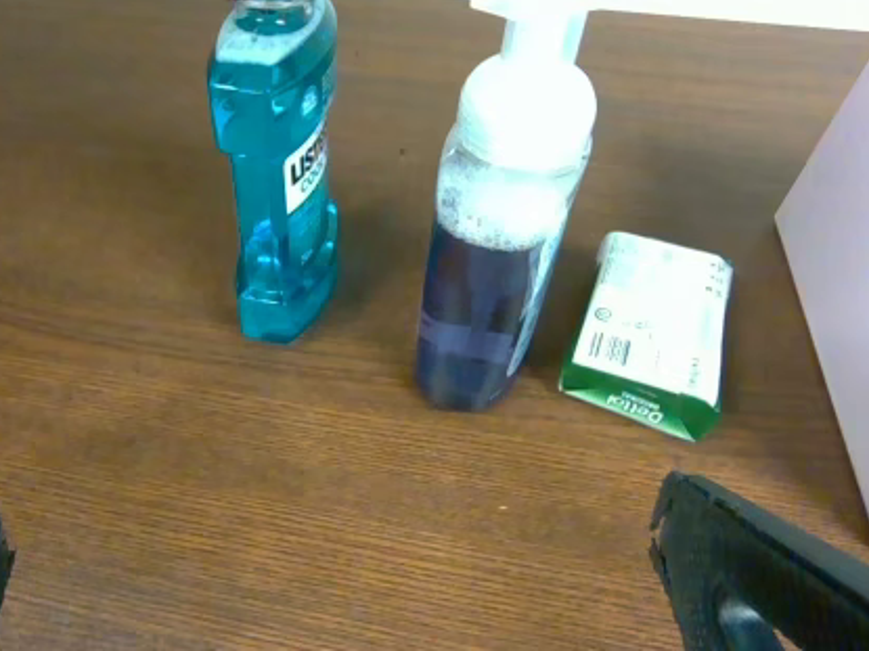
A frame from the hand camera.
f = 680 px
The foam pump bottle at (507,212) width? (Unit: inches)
1.7 inches.
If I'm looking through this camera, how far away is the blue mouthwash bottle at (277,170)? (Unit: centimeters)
23.6 centimeters.
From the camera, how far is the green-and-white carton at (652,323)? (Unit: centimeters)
27.0 centimeters.
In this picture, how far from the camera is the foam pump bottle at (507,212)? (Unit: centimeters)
20.5 centimeters.
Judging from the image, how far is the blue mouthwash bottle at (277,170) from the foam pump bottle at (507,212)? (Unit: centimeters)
8.1 centimeters.
